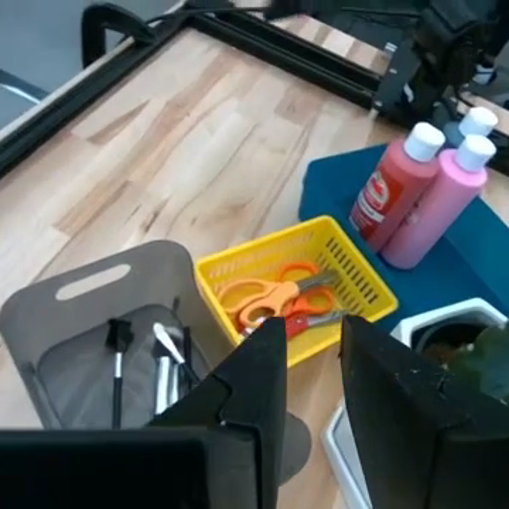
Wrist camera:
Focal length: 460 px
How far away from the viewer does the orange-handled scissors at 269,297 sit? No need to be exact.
42 cm.

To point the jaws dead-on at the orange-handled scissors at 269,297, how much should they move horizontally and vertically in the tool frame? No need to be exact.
Shift 2 cm left and 12 cm down.

